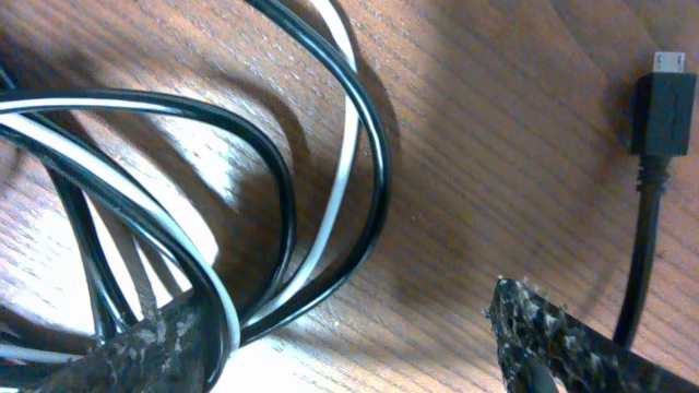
* **the black plug at <664, 109> from fingertips, gripper axes:** 3.3 in to the right; 2.1 in up; 0.8 in forward
